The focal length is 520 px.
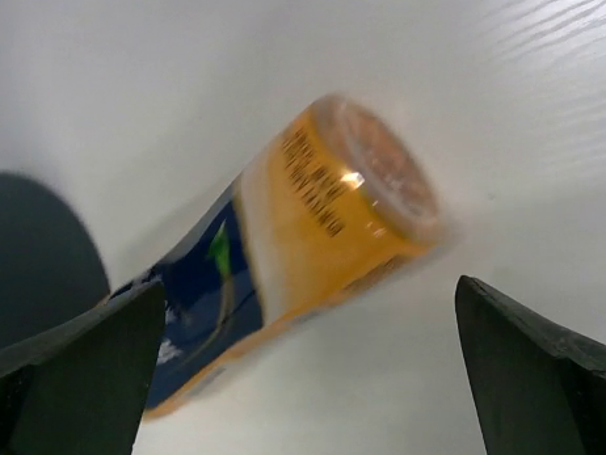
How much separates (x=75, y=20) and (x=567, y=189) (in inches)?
9.98

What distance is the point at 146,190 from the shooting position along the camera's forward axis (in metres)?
0.28

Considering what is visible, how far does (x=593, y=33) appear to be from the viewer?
0.17 metres

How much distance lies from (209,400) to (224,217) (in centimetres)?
14.1

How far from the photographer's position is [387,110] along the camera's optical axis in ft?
0.68

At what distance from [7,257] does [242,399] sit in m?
0.14

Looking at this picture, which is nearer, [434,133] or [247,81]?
[434,133]

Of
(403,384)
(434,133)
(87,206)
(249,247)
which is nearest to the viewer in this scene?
(249,247)

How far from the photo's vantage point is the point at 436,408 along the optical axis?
0.728 feet

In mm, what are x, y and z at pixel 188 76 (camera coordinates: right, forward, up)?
(-55, 249, 72)

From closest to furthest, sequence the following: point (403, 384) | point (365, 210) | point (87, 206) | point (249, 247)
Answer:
point (365, 210), point (249, 247), point (403, 384), point (87, 206)

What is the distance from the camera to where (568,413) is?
3.12 inches

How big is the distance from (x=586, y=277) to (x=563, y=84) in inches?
2.76

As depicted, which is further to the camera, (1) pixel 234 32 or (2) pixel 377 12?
(1) pixel 234 32

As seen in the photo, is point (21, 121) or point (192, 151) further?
point (21, 121)

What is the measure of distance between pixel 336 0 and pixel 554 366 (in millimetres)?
173

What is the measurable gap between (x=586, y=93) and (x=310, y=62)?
4.26 inches

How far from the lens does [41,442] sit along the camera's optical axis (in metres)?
0.09

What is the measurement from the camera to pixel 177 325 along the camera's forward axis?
7.92 inches

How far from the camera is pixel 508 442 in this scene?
0.350 feet

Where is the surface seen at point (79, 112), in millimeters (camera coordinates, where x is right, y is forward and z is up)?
(-122, 287, 63)

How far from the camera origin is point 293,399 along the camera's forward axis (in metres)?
0.26

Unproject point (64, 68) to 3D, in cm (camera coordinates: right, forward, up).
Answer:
(-12.9, 28.6, 8.6)
